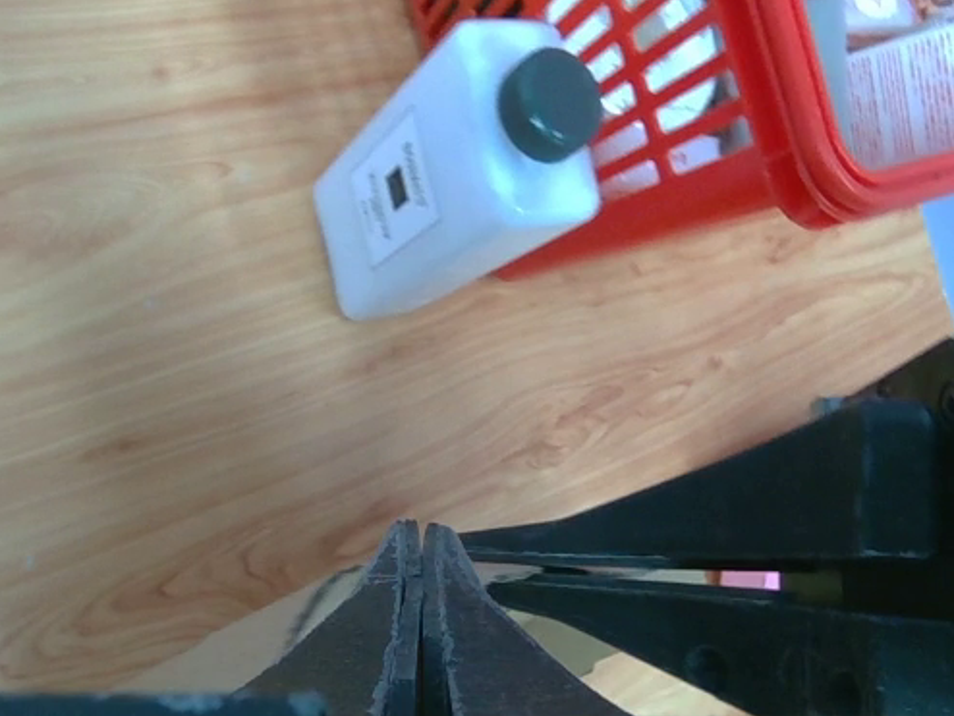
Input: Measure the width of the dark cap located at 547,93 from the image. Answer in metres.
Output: about 0.034 metres
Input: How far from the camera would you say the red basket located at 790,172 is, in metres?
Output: about 0.254 metres
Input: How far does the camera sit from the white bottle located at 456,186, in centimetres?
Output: about 30.2 centimetres
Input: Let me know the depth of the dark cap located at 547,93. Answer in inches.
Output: about 10.8 inches
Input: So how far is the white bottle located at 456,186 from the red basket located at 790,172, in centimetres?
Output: about 11.2 centimetres
